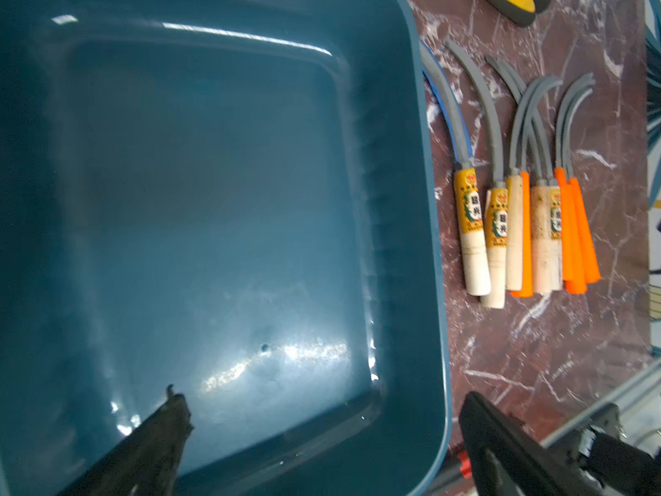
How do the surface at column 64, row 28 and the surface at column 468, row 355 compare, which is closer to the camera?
the surface at column 64, row 28
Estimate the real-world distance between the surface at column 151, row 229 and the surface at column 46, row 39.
4.5 inches
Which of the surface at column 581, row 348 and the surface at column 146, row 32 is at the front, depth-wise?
the surface at column 146, row 32
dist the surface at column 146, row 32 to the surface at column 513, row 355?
19.0 inches
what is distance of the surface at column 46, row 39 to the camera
6.1 inches
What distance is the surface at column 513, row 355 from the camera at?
14.5 inches
